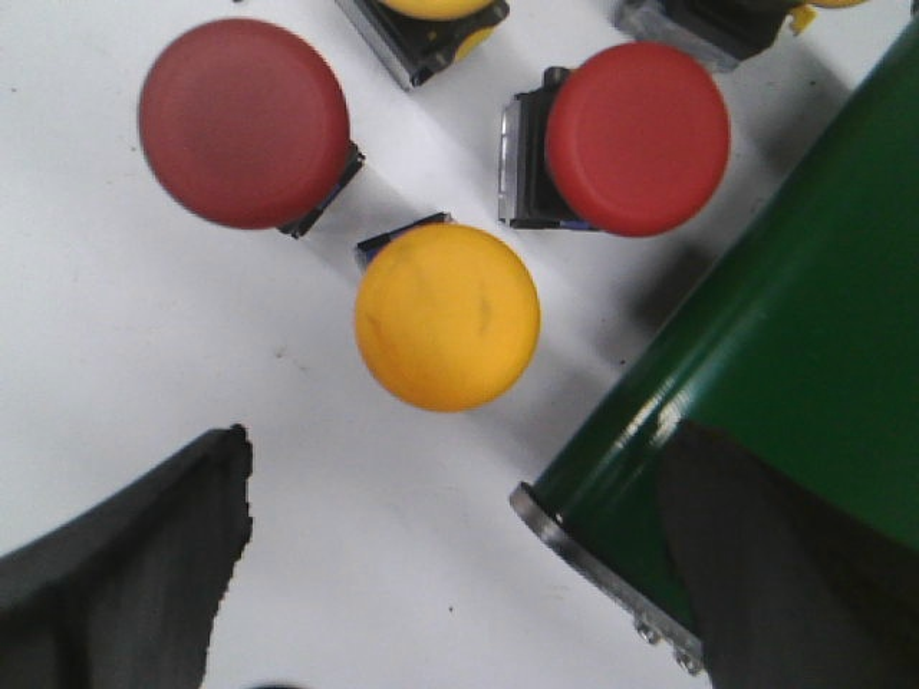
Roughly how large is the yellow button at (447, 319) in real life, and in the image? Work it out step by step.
True size: about 3.8 cm
Opposite edges: (447, 224), (447, 411)
Size in pixels = 411 - 224 = 187 px
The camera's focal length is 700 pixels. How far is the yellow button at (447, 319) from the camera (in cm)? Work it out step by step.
Distance = focal length * true size / size in pixels = 700 * 3.8 / 187 = 14.2 cm
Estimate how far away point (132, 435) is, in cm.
20.7
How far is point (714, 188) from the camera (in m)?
0.146
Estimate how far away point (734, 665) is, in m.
0.094
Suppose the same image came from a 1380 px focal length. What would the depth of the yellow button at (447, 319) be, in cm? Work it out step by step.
Distance = focal length * true size / size in pixels = 1380 * 3.8 / 187 = 28.0 cm
